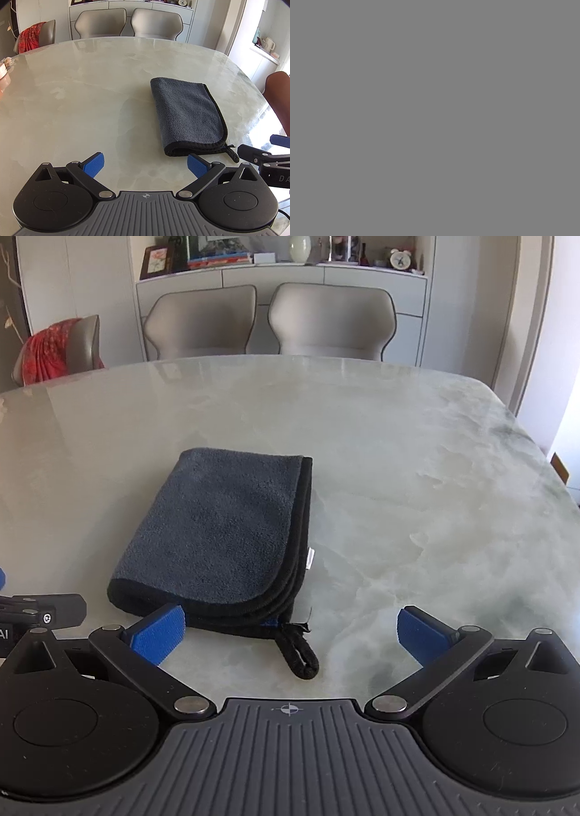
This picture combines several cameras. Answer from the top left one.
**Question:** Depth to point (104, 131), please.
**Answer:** The depth is 9.0 in.

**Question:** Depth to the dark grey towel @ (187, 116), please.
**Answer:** The depth is 9.3 in.

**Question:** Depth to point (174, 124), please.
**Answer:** The depth is 8.3 in.

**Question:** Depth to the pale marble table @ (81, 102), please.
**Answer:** The depth is 10.5 in.

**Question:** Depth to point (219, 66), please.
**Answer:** The depth is 18.7 in.

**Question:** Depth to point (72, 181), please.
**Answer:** The depth is 3.2 in.

